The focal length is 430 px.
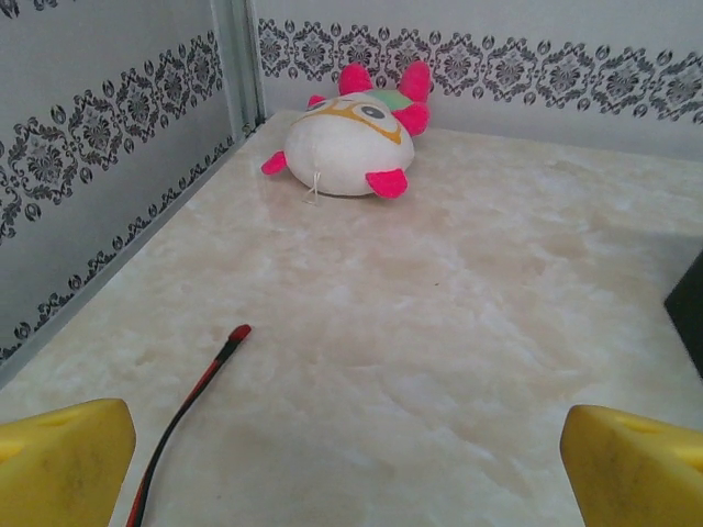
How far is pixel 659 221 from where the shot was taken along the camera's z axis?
1.304 feet

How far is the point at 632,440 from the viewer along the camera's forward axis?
7.4 cm

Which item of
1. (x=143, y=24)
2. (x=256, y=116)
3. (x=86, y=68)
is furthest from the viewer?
(x=256, y=116)

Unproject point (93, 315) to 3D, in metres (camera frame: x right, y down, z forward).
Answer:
(-0.184, 0.036, 0.315)

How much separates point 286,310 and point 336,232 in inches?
3.91

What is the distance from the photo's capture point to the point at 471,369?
0.280 meters

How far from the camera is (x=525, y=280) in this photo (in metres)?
0.341

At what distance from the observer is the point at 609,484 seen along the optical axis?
79 millimetres

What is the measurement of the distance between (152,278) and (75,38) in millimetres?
204

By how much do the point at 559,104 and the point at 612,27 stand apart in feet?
0.283

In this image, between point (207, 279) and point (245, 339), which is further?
point (207, 279)

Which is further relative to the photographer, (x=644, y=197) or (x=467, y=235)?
(x=644, y=197)

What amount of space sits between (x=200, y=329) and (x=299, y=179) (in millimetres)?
180

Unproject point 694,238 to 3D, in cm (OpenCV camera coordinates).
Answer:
(31.1, -2.5, 37.9)

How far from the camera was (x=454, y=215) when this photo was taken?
40.5cm

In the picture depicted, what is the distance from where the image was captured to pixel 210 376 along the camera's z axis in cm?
26.6

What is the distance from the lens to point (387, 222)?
0.398 meters
